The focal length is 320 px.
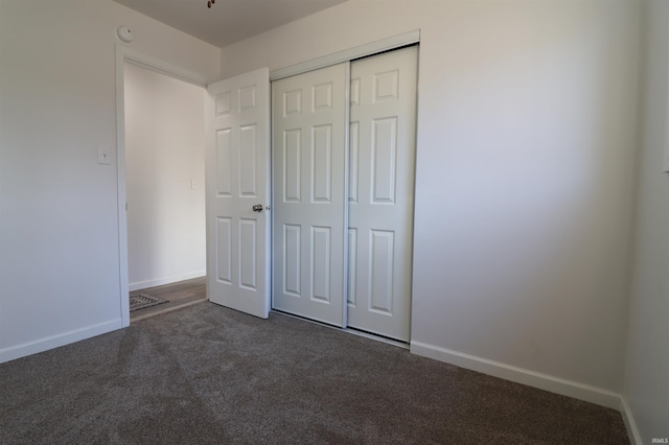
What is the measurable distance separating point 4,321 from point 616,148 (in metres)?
3.45

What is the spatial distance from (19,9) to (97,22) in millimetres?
417

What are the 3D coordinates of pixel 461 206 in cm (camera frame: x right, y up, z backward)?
(74, 9, -189)

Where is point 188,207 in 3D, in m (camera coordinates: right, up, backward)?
(-1.82, 0.19, -4.04)

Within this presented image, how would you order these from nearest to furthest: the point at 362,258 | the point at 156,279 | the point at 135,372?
the point at 135,372 → the point at 362,258 → the point at 156,279

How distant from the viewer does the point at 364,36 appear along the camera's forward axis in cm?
221

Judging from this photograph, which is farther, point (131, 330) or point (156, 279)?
point (156, 279)

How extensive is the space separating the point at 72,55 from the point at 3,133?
2.19ft

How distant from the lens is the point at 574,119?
1576 mm

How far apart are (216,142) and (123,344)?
177 centimetres

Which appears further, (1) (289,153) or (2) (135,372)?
(1) (289,153)

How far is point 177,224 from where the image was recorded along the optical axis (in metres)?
3.92

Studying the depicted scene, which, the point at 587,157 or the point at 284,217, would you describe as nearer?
the point at 587,157

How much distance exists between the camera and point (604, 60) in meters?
1.50

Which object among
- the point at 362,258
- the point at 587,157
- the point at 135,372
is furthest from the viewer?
the point at 362,258

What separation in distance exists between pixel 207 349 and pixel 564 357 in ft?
6.78

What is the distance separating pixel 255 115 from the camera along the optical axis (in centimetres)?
265

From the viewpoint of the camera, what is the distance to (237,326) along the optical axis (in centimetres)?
251

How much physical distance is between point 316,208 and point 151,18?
198 cm

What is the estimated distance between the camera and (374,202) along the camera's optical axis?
229 cm

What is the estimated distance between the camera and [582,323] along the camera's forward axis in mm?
1604

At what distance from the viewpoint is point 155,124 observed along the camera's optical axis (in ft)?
11.9

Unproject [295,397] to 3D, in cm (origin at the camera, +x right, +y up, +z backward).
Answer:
(-19, -87, -160)
